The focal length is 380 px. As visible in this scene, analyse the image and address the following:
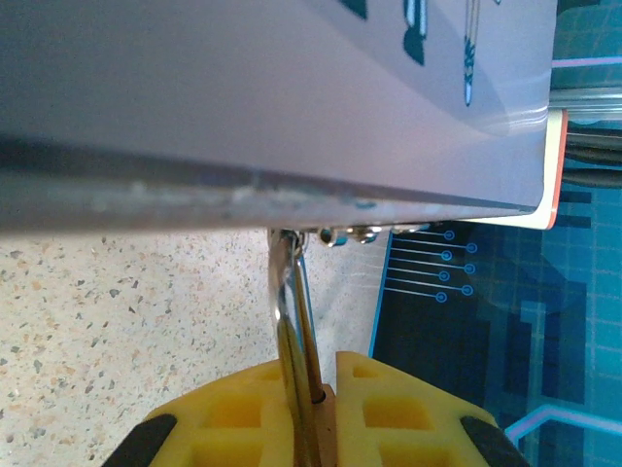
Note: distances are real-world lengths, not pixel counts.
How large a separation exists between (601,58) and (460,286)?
0.41m

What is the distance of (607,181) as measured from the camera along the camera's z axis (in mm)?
435

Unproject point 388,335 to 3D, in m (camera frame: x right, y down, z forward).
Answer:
(0.131, 0.173, 0.640)

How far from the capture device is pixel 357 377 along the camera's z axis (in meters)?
0.07

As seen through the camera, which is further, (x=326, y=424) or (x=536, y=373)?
(x=536, y=373)

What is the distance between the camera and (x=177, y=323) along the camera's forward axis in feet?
0.57

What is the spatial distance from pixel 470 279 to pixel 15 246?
631mm

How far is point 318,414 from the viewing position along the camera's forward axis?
67 millimetres

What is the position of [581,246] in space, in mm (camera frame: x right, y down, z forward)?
(426, 21, 589)

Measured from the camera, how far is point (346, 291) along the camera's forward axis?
42.5cm

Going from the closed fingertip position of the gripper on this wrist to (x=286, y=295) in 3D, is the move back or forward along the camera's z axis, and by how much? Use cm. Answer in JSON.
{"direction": "back", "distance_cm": 2.5}

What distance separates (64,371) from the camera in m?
0.13

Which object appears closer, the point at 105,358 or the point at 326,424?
the point at 326,424

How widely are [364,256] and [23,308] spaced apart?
40.7 centimetres

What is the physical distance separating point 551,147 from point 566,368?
1.134 feet

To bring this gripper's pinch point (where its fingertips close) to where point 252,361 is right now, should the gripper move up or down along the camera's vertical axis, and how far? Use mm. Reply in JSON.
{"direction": "down", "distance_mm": 49}

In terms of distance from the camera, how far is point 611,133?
1.384 ft

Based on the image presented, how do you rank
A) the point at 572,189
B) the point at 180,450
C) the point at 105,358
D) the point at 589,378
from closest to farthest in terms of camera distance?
the point at 180,450 → the point at 105,358 → the point at 589,378 → the point at 572,189

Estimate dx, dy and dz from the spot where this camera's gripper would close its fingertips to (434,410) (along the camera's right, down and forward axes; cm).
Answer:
(1.9, -0.5, -3.0)

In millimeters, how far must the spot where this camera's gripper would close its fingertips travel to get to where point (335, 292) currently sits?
301

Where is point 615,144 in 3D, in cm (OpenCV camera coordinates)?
(34.7, -10.1, 42.6)

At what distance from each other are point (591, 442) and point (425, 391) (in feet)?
2.02

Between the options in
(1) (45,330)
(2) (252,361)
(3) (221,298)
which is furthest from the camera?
(2) (252,361)

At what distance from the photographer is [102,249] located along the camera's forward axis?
0.14m

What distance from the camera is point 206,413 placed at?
62 mm

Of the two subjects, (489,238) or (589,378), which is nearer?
(589,378)
